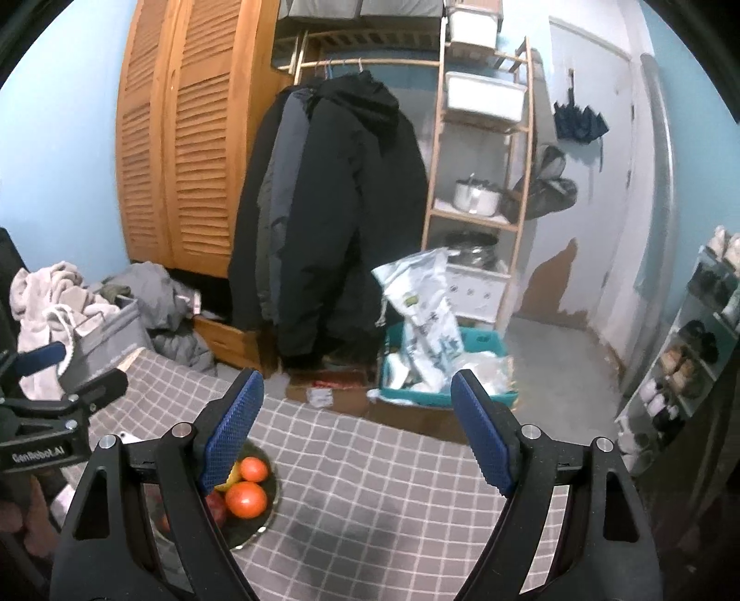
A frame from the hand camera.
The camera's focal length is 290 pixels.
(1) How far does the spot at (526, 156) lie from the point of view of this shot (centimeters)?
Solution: 65.4cm
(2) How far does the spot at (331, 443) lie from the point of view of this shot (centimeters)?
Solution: 45.9cm
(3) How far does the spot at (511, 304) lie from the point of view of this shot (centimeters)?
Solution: 115.7cm
